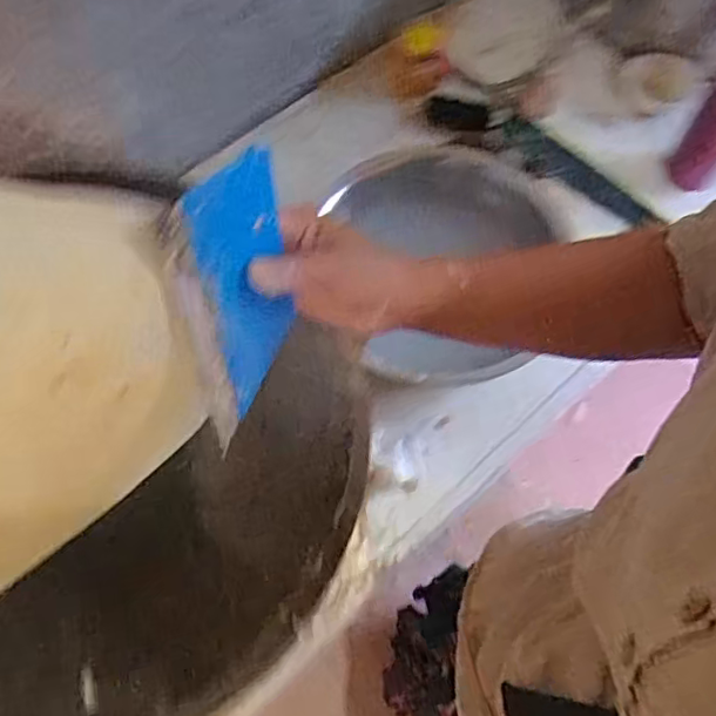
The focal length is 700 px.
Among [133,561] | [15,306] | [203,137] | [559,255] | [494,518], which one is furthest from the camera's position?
[494,518]

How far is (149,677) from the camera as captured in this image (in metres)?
0.505

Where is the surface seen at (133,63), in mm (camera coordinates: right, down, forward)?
(-279, -365, 875)

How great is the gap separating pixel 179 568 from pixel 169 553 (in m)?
0.014

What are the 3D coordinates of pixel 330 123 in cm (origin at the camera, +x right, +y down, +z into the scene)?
(-4.1, -35.1, 105.6)

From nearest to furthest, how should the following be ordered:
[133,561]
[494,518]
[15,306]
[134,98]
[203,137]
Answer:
[15,306] → [133,561] → [134,98] → [203,137] → [494,518]

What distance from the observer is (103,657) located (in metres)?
0.510

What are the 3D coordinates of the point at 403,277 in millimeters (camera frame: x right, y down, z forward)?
(29, -51, 445)

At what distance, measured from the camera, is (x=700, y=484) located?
0.284 metres

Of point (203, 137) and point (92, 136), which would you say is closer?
point (92, 136)

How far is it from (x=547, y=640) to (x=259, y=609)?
0.213m

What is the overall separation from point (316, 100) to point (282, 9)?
148 millimetres

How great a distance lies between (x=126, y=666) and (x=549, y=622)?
30.4 centimetres

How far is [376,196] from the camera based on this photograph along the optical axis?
91.5 cm

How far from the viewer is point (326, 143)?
3.468 ft

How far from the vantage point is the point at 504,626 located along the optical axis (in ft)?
1.826

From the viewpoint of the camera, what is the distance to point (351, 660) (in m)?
1.258

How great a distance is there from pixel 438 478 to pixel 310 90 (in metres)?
0.667

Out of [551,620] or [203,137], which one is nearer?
[551,620]

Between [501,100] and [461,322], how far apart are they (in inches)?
28.63

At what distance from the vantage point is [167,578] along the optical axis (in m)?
0.536

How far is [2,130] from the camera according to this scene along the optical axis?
79.1 centimetres

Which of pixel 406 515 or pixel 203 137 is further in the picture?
pixel 203 137
